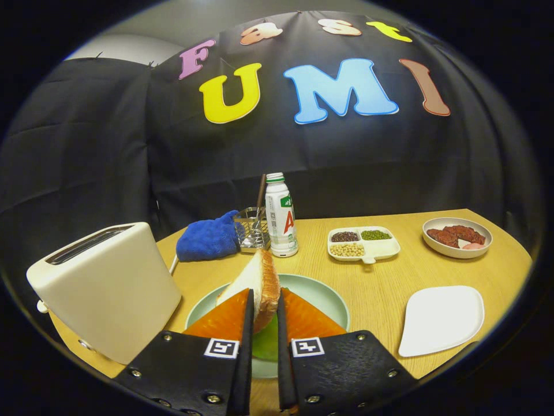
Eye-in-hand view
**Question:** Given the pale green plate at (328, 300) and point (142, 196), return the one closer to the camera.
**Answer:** The pale green plate at (328, 300).

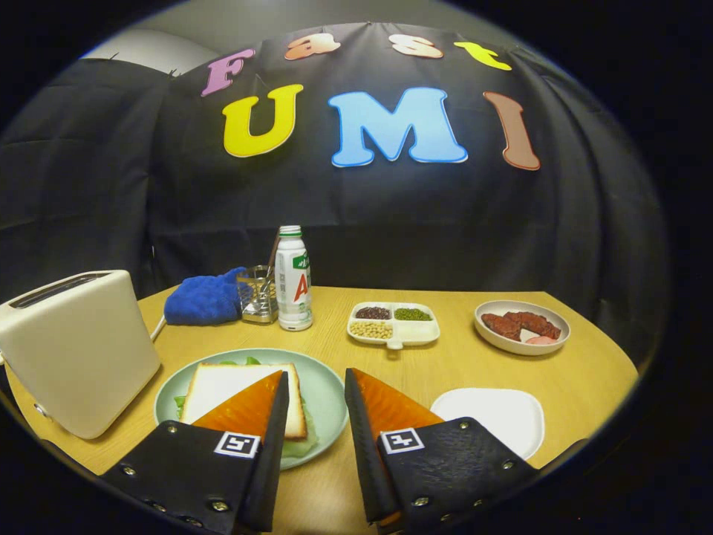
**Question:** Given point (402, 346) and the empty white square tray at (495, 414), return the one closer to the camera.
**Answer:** The empty white square tray at (495, 414).

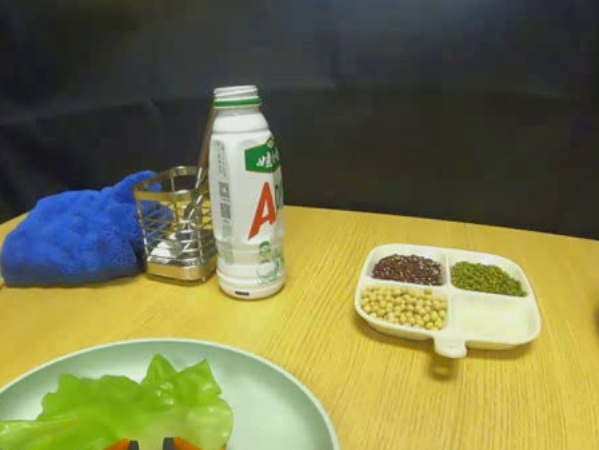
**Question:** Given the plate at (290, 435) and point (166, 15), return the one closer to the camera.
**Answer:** The plate at (290, 435).

